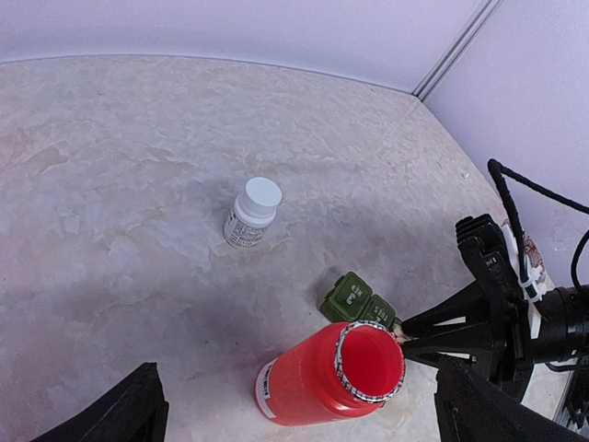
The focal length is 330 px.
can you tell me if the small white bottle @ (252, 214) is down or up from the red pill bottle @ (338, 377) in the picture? up
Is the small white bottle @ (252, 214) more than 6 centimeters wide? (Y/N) N
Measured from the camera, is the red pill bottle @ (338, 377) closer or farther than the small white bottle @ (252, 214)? closer
